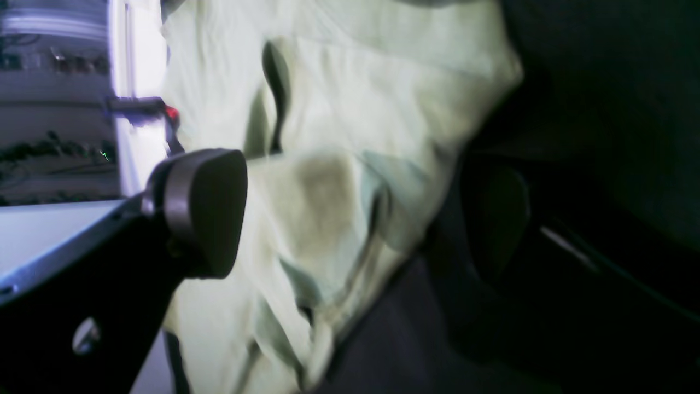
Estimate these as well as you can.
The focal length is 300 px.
1. checking depth order, the T-shirt at column 338, row 120 or pixel column 171, row 90 nearer the camera?
T-shirt at column 338, row 120
2. depth of pixel column 98, row 162
Answer in centimeters. Leave out the unit.
69.7
3. Say which is more distant from the camera: pixel column 75, row 126 or pixel column 448, row 192.
pixel column 75, row 126
4. How far from the camera would you say pixel column 455, row 244 is, in centimeters? Leave out the unit.
11.2
5. What's the camera's distance to pixel column 576, row 134, in centimeters? Leave out the unit.
8.0
6. distance from the T-shirt at column 338, row 120 to pixel column 455, row 244, in centimeters? Leave out the unit.
7.1
